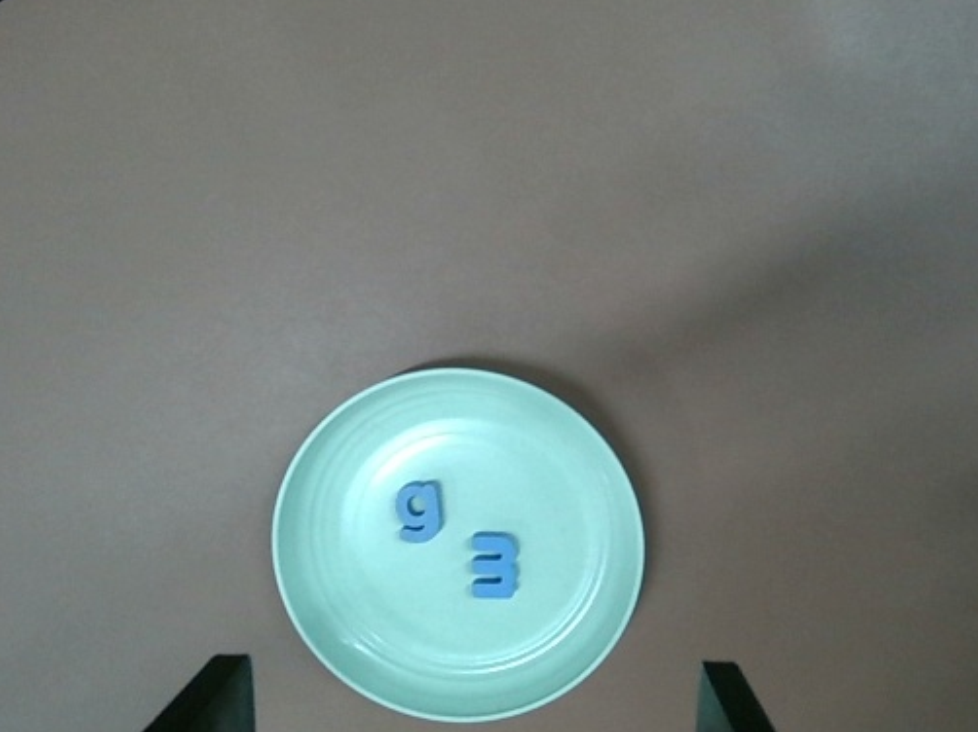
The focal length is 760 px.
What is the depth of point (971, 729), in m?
0.44
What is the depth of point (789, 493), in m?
0.42
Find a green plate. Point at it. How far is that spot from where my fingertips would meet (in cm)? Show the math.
Where the fingertips would meet: pixel (478, 698), depth ≈ 16.4 cm
Green plate: pixel (462, 542), depth ≈ 42.7 cm
Forward = object depth − fingertip depth = 42.7 − 16.4 = 26.3 cm
Right of the fingertips ≈ -2.6 cm
Down from the fingertips ≈ 1.1 cm
Total distance = √(forward² + right² + down²) = √(26.3² + (-2.6)² + 1.1²) = 26.5 cm
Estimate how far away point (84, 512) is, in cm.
43.6
